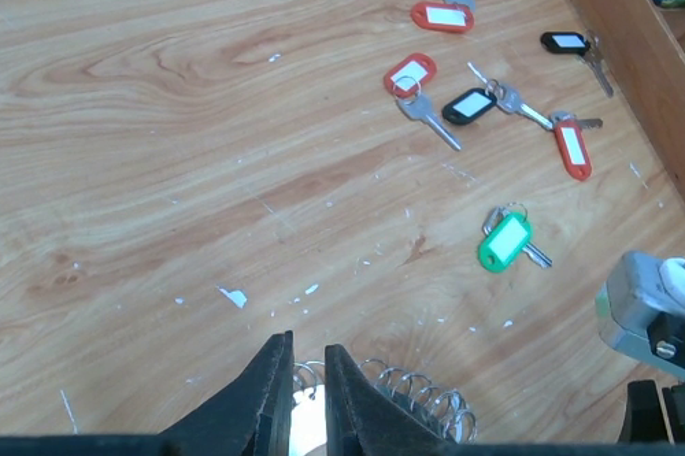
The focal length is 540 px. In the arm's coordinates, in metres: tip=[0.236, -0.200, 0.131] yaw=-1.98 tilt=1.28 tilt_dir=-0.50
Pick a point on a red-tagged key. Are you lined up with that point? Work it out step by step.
Red-tagged key: pixel (439, 17)
Going straight down, the gripper lands at: (233, 415)
Error right in the picture: about 0.125 m
Error up in the picture: about 0.292 m
Picture right, in the arm's axes = (cos(yaw), sin(yaw)) = (cos(-1.98), sin(-1.98)) = (-0.398, -0.917)
Picture up, in the arm's axes = (-sin(yaw), cos(yaw)) = (0.917, -0.398)
Move = error right * picture right + error up * picture up = 0.125 * (-0.398, -0.917) + 0.292 * (0.917, -0.398) = (0.218, -0.231) m
New position = tip + move = (0.236, -0.200) + (0.218, -0.231) = (0.454, -0.431) m
Distance to move = sqrt(0.218^2 + (-0.231)^2) = 0.318 m
Lined up (within 0.02 m)? 0.318 >= 0.02, so no
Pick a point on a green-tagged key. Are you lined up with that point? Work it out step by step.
Green-tagged key: pixel (508, 238)
Going straight down, the gripper lands at: (233, 415)
Error right in the picture: about 0.164 m
Error up in the picture: about 0.120 m
Picture right, in the arm's axes = (cos(yaw), sin(yaw)) = (cos(-1.98), sin(-1.98)) = (-0.398, -0.917)
Picture up, in the arm's axes = (-sin(yaw), cos(yaw)) = (0.917, -0.398)
Move = error right * picture right + error up * picture up = 0.164 * (-0.398, -0.917) + 0.120 * (0.917, -0.398) = (0.045, -0.198) m
New position = tip + move = (0.236, -0.200) + (0.045, -0.198) = (0.281, -0.398) m
Distance to move = sqrt(0.045^2 + (-0.198)^2) = 0.203 m
Lined up (within 0.02 m)? 0.203 >= 0.02, so no
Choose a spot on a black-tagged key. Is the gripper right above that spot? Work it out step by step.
Black-tagged key: pixel (474, 102)
Going straight down, the gripper lands at: (233, 415)
Error right in the picture: about 0.148 m
Error up in the picture: about 0.222 m
Picture right, in the arm's axes = (cos(yaw), sin(yaw)) = (cos(-1.98), sin(-1.98)) = (-0.398, -0.917)
Picture up, in the arm's axes = (-sin(yaw), cos(yaw)) = (0.917, -0.398)
Move = error right * picture right + error up * picture up = 0.148 * (-0.398, -0.917) + 0.222 * (0.917, -0.398) = (0.145, -0.224) m
New position = tip + move = (0.236, -0.200) + (0.145, -0.224) = (0.381, -0.424) m
Distance to move = sqrt(0.145^2 + (-0.224)^2) = 0.267 m
Lined up (within 0.02 m)? 0.267 >= 0.02, so no
